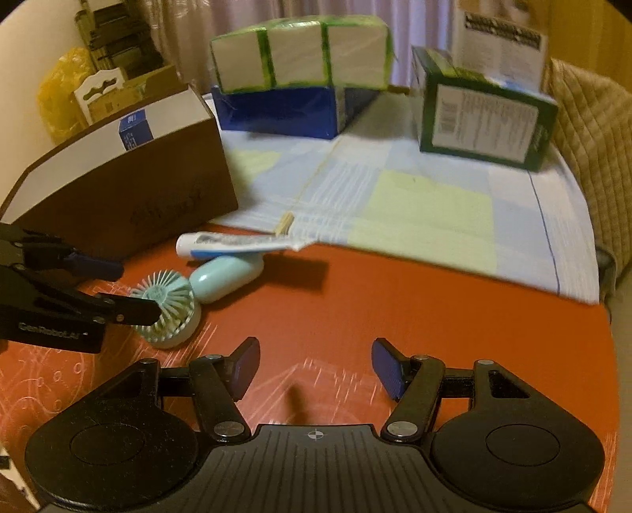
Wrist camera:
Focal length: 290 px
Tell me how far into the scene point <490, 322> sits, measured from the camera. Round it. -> Roughly 22 cm from the viewpoint.
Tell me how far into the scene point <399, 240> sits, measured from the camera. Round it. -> Roughly 28 cm from the viewpoint.
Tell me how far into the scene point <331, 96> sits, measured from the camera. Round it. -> Roughly 36 cm from the viewpoint.
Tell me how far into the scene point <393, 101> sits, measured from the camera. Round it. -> Roughly 52 cm from the viewpoint.
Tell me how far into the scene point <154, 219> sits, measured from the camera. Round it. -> Roughly 29 cm from the viewpoint.
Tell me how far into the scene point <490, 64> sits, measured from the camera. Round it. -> Roughly 27 cm from the viewpoint.
